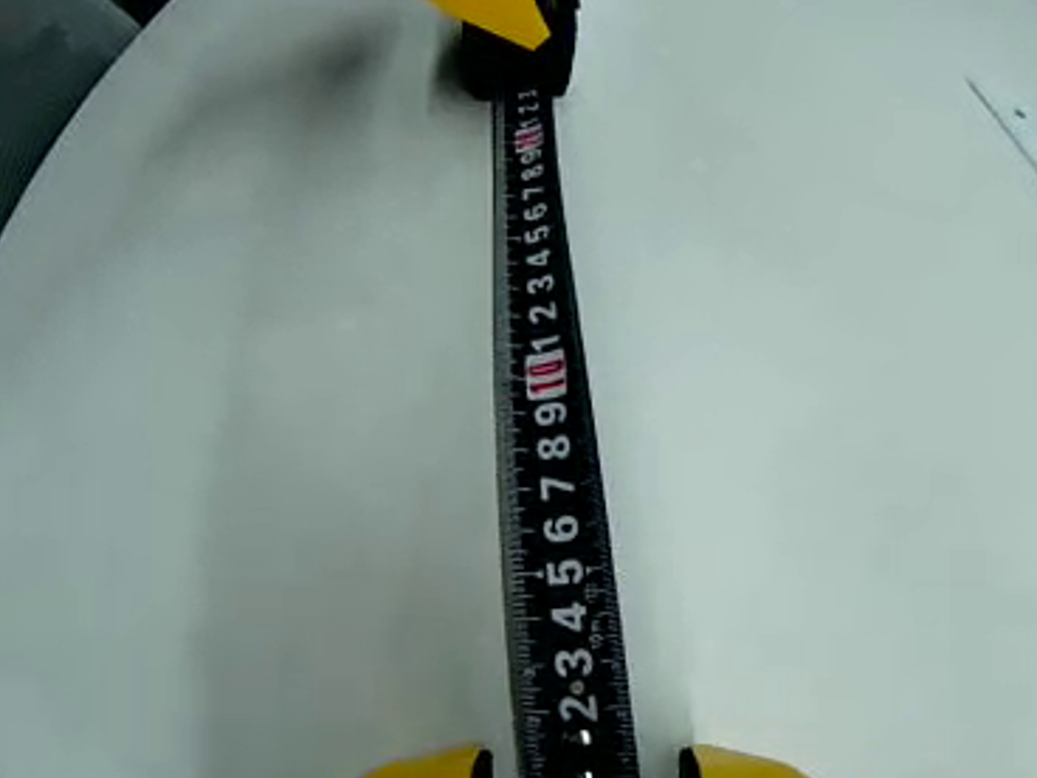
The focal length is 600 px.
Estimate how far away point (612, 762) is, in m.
0.113
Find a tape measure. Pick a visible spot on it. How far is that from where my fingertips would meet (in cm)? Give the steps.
Where the fingertips would meet: pixel (608, 743), depth ≈ 12.5 cm
Tape measure: pixel (564, 635), depth ≈ 12.5 cm
Forward = object depth − fingertip depth = 12.5 − 12.5 = 0.0 cm
Right of the fingertips ≈ -1.0 cm
Down from the fingertips ≈ -2.6 cm
Straight-line distance = √(forward² + right² + down²) = √(0.0² + (-1.0)² + (-2.6)²) = 2.8 cm
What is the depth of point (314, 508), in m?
0.146
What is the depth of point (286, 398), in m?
0.157
